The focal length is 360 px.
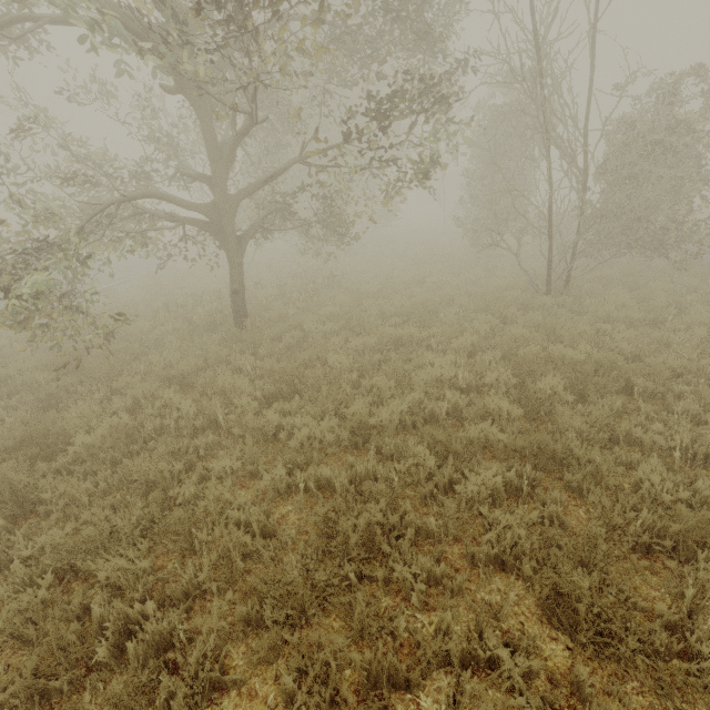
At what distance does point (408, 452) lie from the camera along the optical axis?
4613 mm

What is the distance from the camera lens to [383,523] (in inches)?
151

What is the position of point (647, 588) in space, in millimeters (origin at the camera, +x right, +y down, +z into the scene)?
(2633, 2103, 3197)

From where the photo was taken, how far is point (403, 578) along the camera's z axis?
3.16 metres

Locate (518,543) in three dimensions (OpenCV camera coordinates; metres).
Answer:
(1.58, 1.82, 3.43)

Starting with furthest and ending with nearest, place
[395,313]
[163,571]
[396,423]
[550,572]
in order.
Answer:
1. [395,313]
2. [396,423]
3. [163,571]
4. [550,572]

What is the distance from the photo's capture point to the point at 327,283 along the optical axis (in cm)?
1384

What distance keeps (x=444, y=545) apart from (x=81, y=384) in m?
7.96

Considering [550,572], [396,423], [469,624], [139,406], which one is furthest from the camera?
[139,406]

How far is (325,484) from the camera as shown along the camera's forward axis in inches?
177

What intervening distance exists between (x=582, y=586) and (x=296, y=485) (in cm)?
306

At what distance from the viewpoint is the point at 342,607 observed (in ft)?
10.6

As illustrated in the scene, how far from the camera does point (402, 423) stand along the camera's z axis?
551 centimetres

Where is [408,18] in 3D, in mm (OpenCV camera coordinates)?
(1117, -6991, 7371)

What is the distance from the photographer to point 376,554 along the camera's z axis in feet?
11.6

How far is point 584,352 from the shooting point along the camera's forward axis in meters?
6.57

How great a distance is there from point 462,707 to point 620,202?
10758 millimetres

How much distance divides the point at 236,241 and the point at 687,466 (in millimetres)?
9273

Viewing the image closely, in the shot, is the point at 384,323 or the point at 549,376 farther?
the point at 384,323

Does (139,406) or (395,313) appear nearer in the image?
(139,406)

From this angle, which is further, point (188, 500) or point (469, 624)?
point (188, 500)

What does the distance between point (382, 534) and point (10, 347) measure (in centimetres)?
1160

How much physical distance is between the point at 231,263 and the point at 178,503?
6.26m
